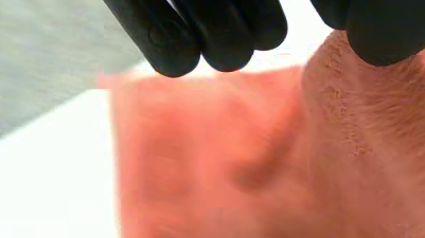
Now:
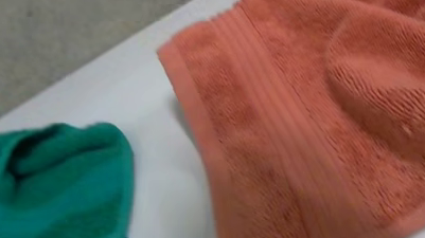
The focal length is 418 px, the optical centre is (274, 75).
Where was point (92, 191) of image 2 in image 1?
out of view
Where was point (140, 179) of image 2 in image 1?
out of view
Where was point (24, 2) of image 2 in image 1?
out of view
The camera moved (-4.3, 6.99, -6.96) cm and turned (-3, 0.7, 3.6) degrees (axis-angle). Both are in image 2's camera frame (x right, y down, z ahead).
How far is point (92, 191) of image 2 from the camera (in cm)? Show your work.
Match in image 1: out of view, so can't triangulate
Depth ≈ 29.5 cm
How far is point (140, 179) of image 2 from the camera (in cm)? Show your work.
Match in image 1: out of view, so can't triangulate
Depth ≈ 29.8 cm
